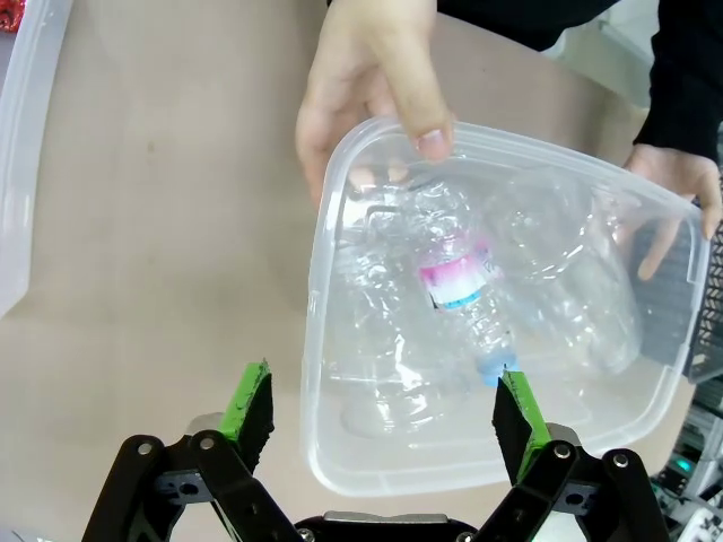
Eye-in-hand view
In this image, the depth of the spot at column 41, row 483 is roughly 11.5 inches.
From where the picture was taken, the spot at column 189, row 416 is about 12.9 inches away.
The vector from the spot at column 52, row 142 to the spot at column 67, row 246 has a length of 3.5 inches.
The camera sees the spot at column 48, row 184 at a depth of 10.4 inches.
